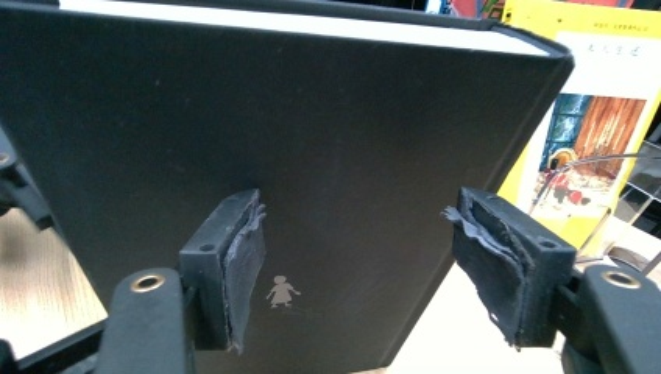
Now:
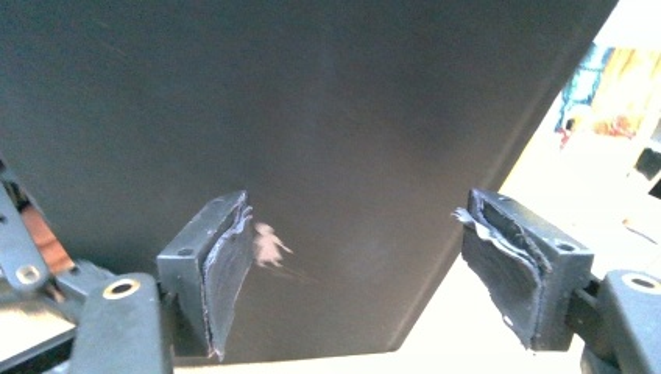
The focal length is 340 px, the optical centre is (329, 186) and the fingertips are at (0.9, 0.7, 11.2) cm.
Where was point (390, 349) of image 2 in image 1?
[383, 365]
